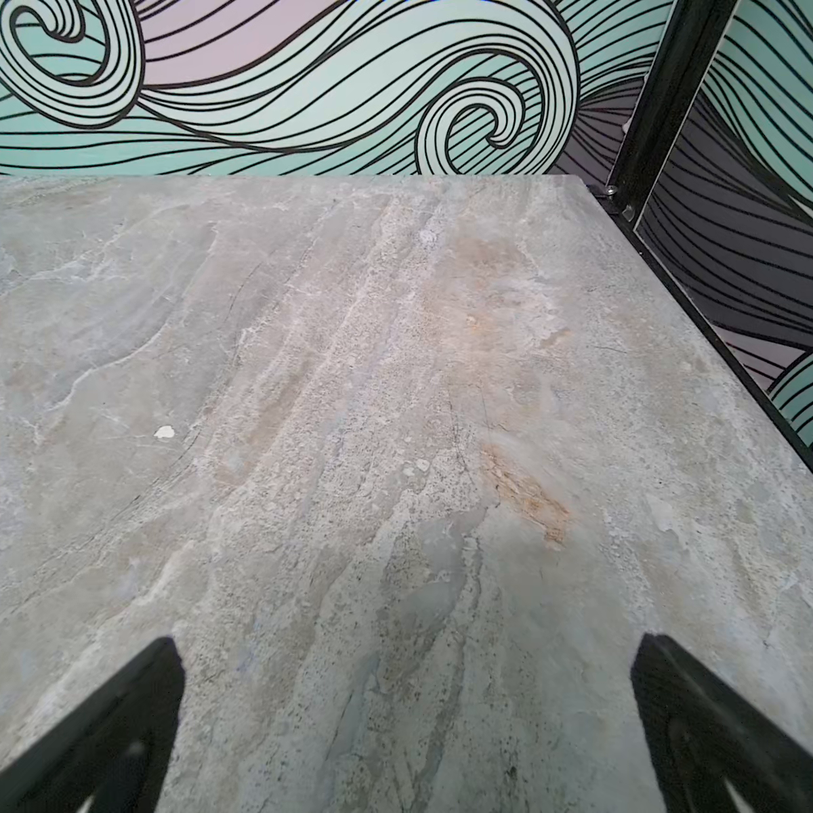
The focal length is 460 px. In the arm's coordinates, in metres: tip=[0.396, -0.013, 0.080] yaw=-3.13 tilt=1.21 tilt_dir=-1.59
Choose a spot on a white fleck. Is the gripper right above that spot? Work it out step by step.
White fleck: pixel (165, 431)
Going straight down, the gripper lands at: (383, 732)
Offset right in the picture ≈ -0.108 m
Offset up in the picture ≈ 0.108 m
Picture right, in the arm's axes = (cos(yaw), sin(yaw)) = (cos(-3.13), sin(-3.13)) = (-1.000, -0.012)
Picture up, in the arm's axes = (-sin(yaw), cos(yaw)) = (0.012, -1.000)
Move = offset right × picture right + offset up × picture up = -0.108 × (-1.000, -0.012) + 0.108 × (0.012, -1.000) = (0.109, -0.107) m
Goal = tip + move = (0.396, -0.013) + (0.109, -0.107) = (0.505, -0.120) m
Distance to move = √(0.109² + (-0.107)²) = 0.153 m
Lined up (within 0.02 m)? 0.153 ≥ 0.02, so no
